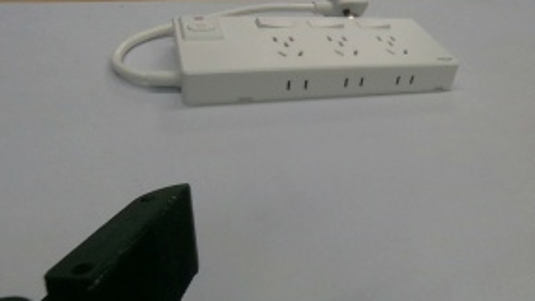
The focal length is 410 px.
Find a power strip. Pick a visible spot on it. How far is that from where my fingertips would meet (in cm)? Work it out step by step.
Where the fingertips would meet: at (360, 204), depth ≈ 11.4 cm
Power strip: at (307, 57), depth ≈ 29.5 cm
Forward = object depth − fingertip depth = 29.5 − 11.4 = 18.1 cm
Right of the fingertips ≈ -2.3 cm
Down from the fingertips ≈ -9.5 cm
Straight-line distance = √(forward² + right² + down²) = √(18.1² + (-2.3)² + (-9.5)²) = 20.6 cm
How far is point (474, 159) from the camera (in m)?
0.278
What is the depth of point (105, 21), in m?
0.338
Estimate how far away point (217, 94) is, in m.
0.273
